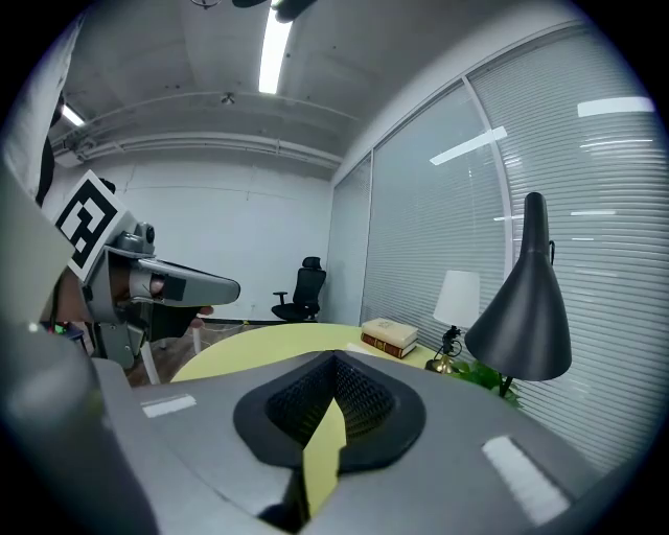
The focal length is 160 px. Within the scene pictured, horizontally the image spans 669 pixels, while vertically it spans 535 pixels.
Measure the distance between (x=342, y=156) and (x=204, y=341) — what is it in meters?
3.471

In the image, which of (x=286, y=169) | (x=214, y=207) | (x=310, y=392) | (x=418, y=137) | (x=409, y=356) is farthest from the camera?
(x=286, y=169)

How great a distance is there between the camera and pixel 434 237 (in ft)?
2.816

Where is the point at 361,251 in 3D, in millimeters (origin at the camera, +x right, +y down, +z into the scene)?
(274, -188, 1655)

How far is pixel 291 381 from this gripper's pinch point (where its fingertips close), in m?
0.047

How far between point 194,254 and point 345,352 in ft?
9.555

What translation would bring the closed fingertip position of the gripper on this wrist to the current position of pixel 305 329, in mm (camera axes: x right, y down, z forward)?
(-158, 286, 732)

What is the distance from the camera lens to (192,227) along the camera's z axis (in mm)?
1943

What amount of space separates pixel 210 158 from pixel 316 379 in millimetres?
3419

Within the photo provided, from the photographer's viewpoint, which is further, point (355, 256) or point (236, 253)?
point (236, 253)

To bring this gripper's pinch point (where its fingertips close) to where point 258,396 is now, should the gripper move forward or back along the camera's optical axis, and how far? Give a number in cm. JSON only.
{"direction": "back", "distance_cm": 6.1}

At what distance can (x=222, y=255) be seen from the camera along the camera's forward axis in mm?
2156

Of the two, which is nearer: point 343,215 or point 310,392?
point 310,392

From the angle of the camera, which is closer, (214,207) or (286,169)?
(214,207)

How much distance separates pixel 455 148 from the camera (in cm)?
67.7

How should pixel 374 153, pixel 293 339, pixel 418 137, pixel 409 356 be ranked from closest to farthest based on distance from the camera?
pixel 409 356 → pixel 293 339 → pixel 418 137 → pixel 374 153

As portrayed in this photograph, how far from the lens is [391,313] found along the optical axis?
1.147m

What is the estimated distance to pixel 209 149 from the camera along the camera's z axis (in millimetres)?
1895

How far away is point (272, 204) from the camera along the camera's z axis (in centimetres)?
241.1

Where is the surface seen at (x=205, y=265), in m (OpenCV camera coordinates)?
(-2.034, -0.048, 2.059)

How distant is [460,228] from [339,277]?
160.2 cm

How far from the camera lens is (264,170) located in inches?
91.31

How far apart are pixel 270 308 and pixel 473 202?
2776mm

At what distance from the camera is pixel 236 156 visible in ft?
6.900

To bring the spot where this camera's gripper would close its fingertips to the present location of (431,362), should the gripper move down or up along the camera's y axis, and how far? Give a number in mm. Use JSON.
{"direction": "down", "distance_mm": 320}

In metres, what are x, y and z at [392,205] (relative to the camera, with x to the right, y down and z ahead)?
(0.480, -0.536, 1.231)

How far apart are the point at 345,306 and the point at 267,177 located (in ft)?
8.025
